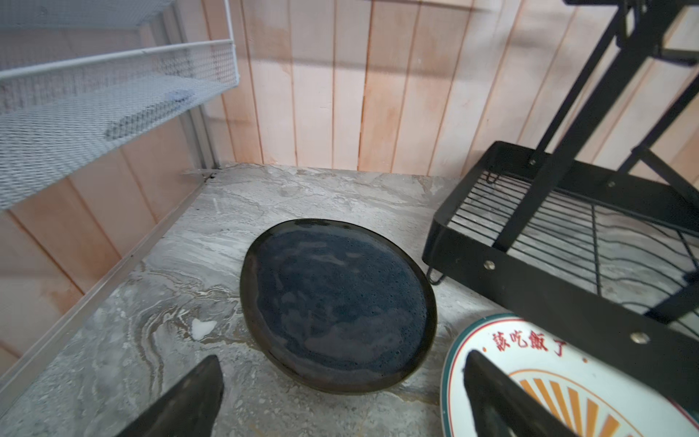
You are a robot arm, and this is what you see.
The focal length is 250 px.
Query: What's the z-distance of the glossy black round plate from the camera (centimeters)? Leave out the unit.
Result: 22.7
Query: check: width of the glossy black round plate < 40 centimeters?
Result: yes
